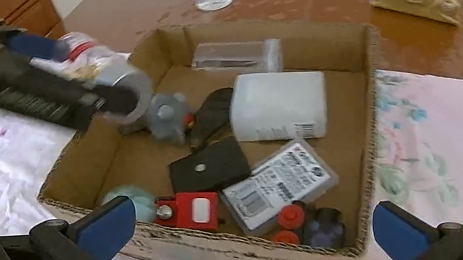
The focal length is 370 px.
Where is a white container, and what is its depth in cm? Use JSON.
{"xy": [274, 106], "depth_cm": 32.6}
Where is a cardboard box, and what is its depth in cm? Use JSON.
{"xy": [100, 160], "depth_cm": 33.9}
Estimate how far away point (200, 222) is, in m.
0.248
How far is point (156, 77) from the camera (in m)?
0.429
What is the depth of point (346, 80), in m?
0.396
